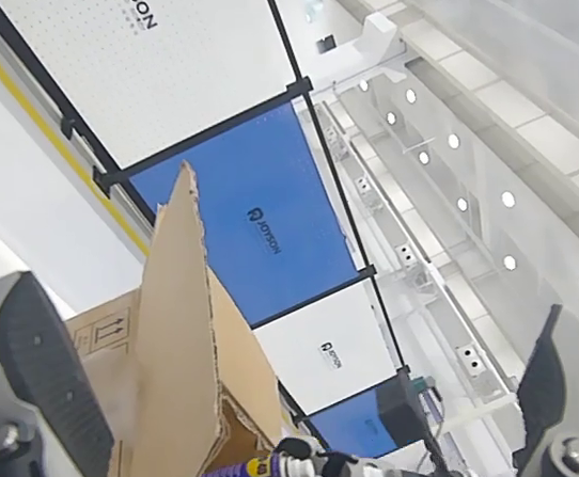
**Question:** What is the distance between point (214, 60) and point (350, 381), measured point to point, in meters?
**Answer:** around 2.96 metres

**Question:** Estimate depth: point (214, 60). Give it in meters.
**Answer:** around 2.42 metres

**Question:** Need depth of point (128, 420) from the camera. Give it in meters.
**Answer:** around 0.29 metres

